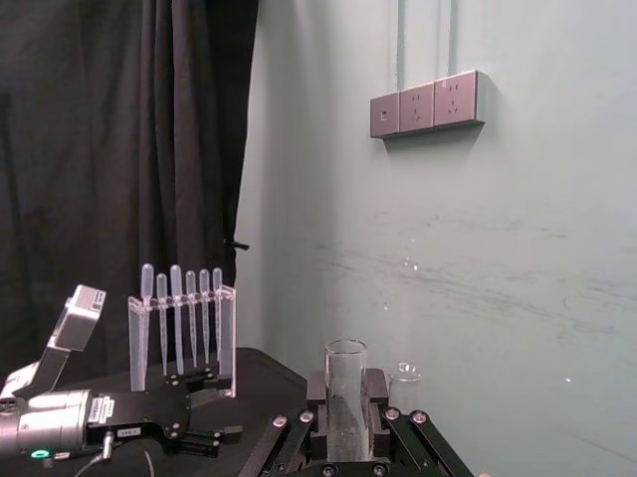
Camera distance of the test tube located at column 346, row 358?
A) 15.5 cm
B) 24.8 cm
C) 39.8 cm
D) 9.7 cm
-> A) 15.5 cm
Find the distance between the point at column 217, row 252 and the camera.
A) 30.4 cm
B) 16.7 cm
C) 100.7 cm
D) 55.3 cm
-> C) 100.7 cm
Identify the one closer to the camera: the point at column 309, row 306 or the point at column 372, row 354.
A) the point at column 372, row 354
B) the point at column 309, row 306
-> A) the point at column 372, row 354
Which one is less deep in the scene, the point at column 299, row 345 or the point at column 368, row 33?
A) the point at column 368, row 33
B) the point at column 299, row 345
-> A) the point at column 368, row 33
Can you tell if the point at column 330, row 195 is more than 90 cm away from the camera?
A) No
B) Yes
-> B) Yes
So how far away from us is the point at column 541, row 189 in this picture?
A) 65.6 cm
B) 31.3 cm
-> A) 65.6 cm
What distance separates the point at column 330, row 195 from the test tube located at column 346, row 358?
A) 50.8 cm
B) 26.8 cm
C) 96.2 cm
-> C) 96.2 cm
